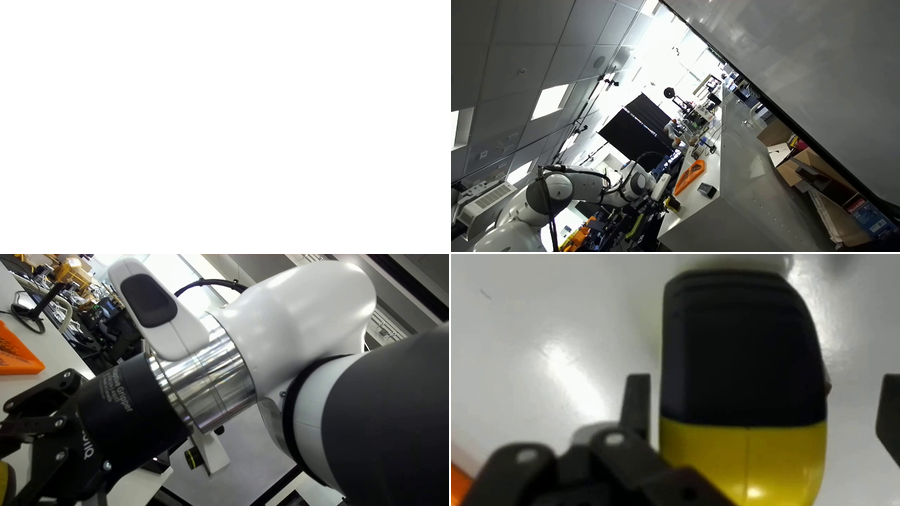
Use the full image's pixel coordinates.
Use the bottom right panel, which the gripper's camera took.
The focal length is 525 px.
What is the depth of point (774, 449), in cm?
13.7
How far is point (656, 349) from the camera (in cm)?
20.6
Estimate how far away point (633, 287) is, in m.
0.190
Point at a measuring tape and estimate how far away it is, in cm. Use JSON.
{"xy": [745, 354], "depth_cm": 14.3}
